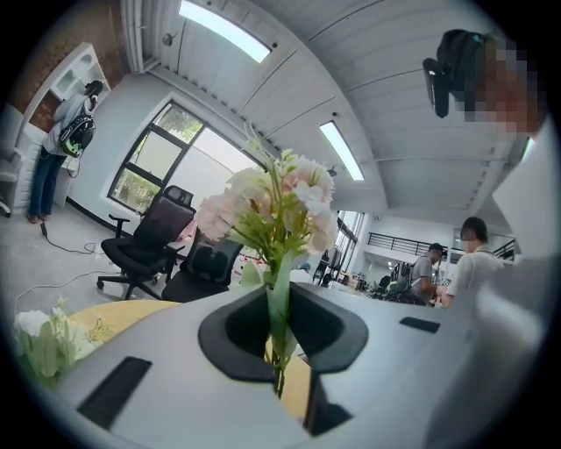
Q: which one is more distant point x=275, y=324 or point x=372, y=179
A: Point x=372, y=179.
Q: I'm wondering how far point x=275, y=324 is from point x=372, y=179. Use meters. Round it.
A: 3.1 meters.
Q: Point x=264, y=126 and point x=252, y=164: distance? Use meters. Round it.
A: 0.9 meters.
